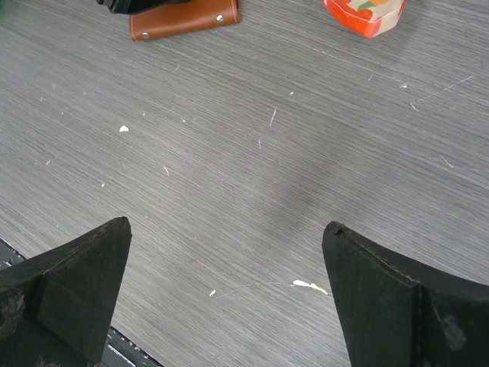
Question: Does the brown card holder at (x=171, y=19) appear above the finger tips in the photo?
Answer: Yes.

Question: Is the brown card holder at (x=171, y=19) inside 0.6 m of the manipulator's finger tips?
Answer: Yes.

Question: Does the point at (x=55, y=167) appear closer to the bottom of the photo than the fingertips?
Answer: No.

